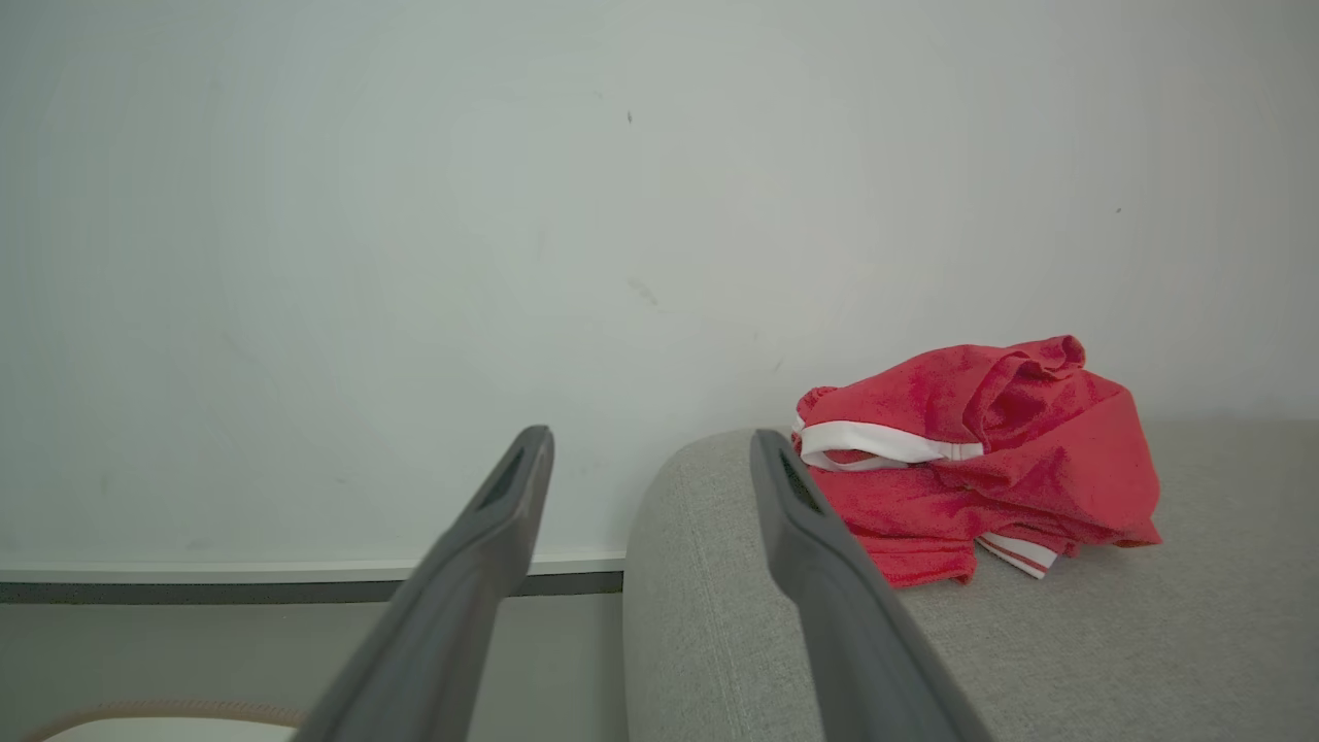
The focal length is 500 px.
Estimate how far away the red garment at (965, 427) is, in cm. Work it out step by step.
Physical span ≈ 12.6 cm
Opposite edges: (943, 350), (1004, 557)
Span in the image = √((1004 - 943)² + (557 - 350)²) = 216 px
Distance = focal length · physical span / span in the image = 500 · 12.6 / 216 = 29.2 cm
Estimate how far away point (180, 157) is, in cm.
42.5
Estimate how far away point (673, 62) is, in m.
0.435
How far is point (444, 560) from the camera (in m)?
0.074
